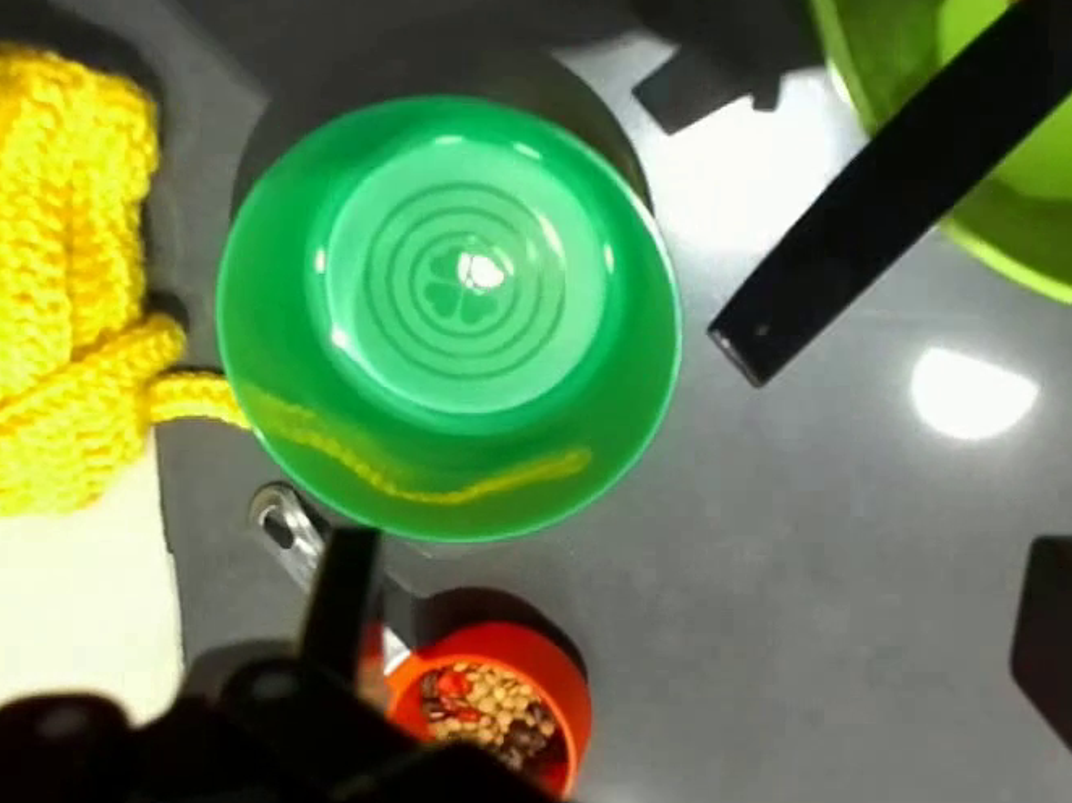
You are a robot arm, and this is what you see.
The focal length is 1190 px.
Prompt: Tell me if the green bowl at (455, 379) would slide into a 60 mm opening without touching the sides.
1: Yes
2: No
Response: 2

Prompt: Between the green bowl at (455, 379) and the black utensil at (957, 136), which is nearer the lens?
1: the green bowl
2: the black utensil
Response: 2

